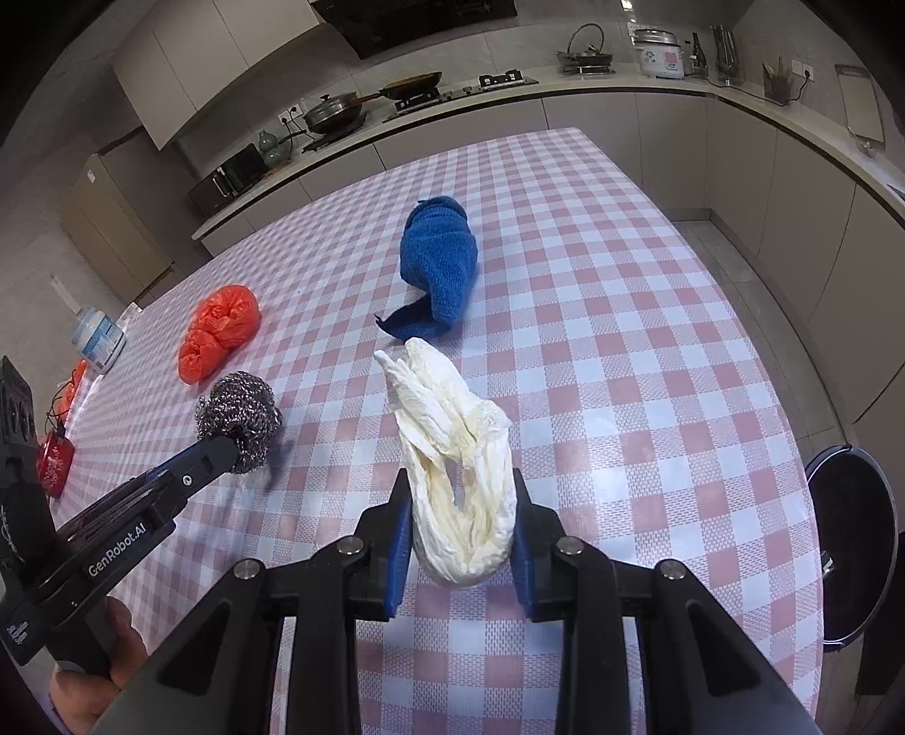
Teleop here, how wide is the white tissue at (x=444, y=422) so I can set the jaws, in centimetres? Maybe 3.3 cm.
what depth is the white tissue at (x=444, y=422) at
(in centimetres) Somewhere near 12.0 cm.
